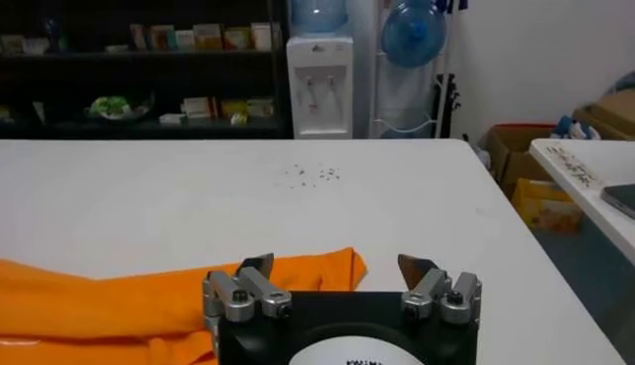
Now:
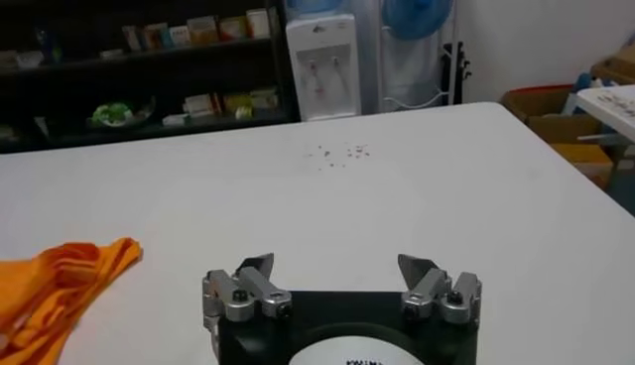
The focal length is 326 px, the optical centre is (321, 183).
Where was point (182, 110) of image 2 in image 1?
[179, 110]
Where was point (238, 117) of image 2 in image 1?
[233, 123]
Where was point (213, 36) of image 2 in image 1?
[217, 43]
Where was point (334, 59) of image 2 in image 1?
[330, 78]
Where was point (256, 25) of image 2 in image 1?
[259, 38]
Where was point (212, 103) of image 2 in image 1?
[210, 106]
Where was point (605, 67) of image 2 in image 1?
[586, 113]
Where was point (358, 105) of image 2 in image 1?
[350, 124]
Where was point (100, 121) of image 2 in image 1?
[98, 112]
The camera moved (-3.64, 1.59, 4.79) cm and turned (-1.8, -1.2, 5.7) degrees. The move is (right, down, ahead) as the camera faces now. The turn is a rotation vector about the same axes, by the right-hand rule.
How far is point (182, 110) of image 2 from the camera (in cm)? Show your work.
Same point in image 1: (179, 110)
Lens distortion: small
Corrected for the turn = (179, 110) rotated by (1.8, 1.2, -5.7) degrees = (179, 114)
Disparity in y = 114 - 110 = 4 px, too small to triangulate
Depth by eye ≈ 197.3 cm
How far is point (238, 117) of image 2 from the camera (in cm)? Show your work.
Same point in image 1: (233, 123)
Lens distortion: small
Corrected for the turn = (233, 123) rotated by (1.8, 1.2, -5.7) degrees = (234, 121)
Disparity in x = 234 - 238 = -4 px, too small to triangulate
Depth by eye ≈ 171.2 cm
